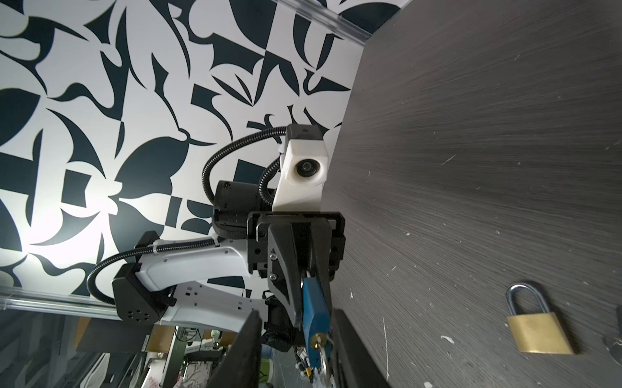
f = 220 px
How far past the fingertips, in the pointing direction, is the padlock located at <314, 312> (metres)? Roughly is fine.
0.02
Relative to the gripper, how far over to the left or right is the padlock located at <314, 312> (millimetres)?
right: 11
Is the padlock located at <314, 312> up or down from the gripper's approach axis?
down
